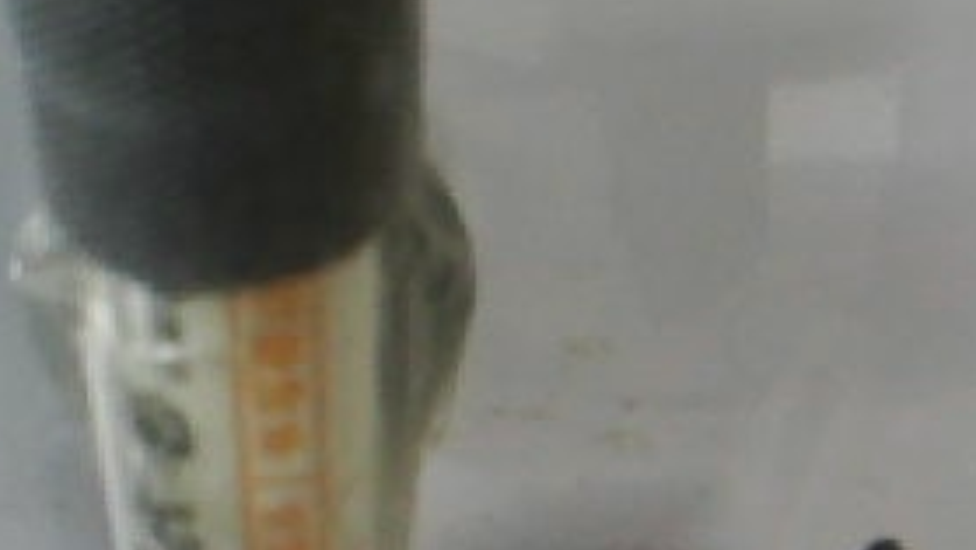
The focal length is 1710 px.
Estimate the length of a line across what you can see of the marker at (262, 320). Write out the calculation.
Real size ≈ 2.8 cm
Edges: (57, 341), (471, 300)
Size in the image = sqrt((471 - 57)^2 + (341 - 300)^2) = 416 px
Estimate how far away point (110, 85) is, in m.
0.08
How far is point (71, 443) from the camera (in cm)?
13.1
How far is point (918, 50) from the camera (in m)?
0.11
